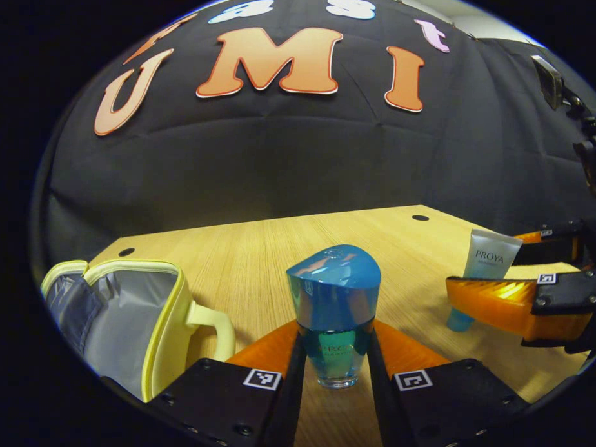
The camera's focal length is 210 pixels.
**Which of pixel column 307, row 99 and pixel column 465, row 208 is at the front, depth-wise?**
pixel column 307, row 99

**Compute the depth of pixel column 364, row 237 in camera coordinates. Report lengths in cm.**
43.4

**What distance separates pixel column 260, row 89 from the camera (cm)?**
42.0

**From the camera's viewpoint, is pixel column 354, row 377 closer in than pixel column 251, row 200?**
yes

**I'd like the distance from the camera to pixel column 464, row 157. Report lengths in cm.**
56.9

